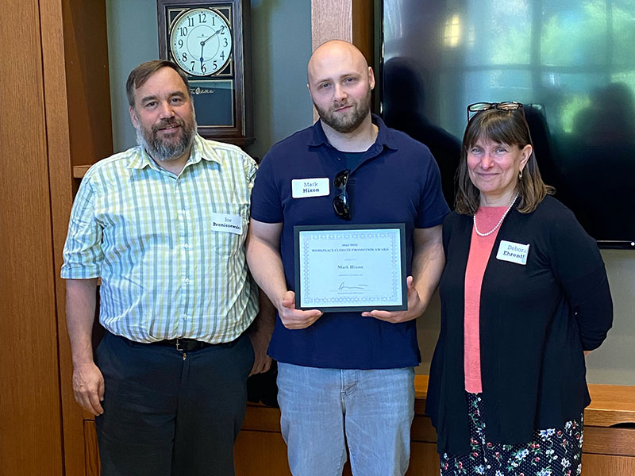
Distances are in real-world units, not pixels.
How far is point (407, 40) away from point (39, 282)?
1.48 m

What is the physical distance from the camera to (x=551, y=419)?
1.59m

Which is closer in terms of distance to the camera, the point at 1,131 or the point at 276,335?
the point at 276,335

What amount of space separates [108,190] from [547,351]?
121cm

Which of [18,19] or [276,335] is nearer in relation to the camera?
[276,335]

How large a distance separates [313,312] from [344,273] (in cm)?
13

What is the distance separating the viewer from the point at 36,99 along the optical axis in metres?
2.22

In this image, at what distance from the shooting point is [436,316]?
247cm

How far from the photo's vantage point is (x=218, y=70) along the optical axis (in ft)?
7.44

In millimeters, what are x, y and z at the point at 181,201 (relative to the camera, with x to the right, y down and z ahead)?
(-373, -99, 1847)

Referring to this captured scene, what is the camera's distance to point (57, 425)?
2354 mm

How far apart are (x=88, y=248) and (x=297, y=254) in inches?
23.7

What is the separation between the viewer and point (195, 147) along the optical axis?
75.0 inches

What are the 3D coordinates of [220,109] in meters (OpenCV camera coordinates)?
(-0.33, -0.44, 2.30)

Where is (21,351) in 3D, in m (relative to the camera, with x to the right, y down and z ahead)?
(-1.02, 0.39, 2.33)

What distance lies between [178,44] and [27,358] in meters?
1.19

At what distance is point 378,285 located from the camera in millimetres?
1703

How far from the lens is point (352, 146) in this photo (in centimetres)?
176

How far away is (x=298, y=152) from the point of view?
178 cm

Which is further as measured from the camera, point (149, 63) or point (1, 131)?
point (1, 131)

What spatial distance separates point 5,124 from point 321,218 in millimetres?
1205
